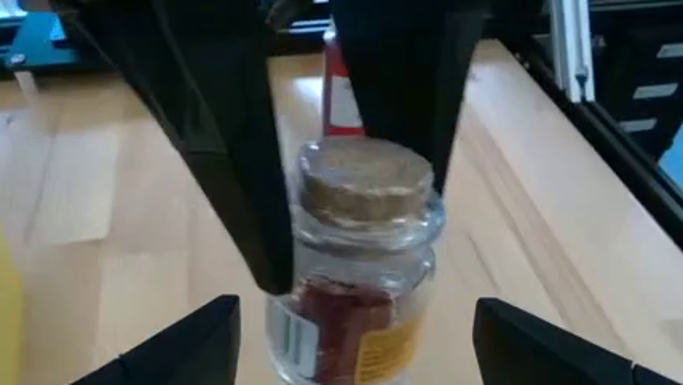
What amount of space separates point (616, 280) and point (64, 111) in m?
0.386

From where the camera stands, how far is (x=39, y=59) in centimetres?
38.4

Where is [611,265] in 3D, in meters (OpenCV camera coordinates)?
(0.152, 0.042, 0.297)

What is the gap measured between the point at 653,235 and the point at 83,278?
330 mm

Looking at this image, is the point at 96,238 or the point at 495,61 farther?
the point at 495,61

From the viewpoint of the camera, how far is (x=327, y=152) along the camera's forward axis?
0.116 meters

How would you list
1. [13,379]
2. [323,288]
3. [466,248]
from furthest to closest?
[466,248]
[13,379]
[323,288]

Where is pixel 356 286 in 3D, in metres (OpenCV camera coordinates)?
(0.003, 0.020, 0.110)

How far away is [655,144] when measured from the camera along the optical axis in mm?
607

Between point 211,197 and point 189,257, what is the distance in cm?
18.9

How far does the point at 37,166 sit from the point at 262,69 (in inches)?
12.03

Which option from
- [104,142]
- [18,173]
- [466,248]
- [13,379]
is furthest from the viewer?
[104,142]

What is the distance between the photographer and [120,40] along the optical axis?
103 mm

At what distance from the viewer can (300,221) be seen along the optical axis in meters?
0.108

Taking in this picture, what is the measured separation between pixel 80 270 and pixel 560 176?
305 millimetres

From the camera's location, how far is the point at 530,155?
368 millimetres

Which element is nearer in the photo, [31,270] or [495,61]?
[31,270]

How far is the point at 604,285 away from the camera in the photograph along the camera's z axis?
28.7 cm

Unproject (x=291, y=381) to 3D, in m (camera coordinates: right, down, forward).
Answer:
(-0.013, 0.047, 0.125)

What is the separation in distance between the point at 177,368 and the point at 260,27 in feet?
0.188

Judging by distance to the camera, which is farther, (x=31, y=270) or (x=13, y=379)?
(x=31, y=270)

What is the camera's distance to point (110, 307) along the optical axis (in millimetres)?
257

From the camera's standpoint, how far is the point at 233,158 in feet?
0.310
